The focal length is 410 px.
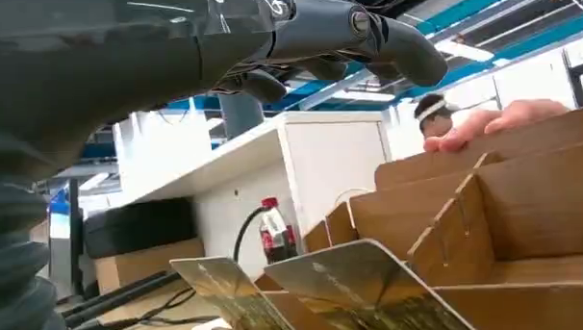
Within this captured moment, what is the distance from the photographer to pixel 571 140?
0.18m

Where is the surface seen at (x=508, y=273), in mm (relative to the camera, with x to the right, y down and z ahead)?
(105, 53, 187)

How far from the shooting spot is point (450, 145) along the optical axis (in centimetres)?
23.0

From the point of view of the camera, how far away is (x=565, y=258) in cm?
17.4

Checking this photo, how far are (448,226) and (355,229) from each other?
9.8cm

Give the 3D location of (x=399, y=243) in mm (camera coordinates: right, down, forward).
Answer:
(67, 48, 247)

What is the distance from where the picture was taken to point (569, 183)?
169 mm

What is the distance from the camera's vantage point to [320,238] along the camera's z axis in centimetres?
26.4

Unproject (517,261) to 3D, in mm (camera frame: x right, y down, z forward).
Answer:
(112, 48, 192)

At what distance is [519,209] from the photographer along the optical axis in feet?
0.62

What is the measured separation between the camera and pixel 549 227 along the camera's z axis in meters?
0.18

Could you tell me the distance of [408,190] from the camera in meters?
0.24

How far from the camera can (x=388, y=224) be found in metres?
0.25
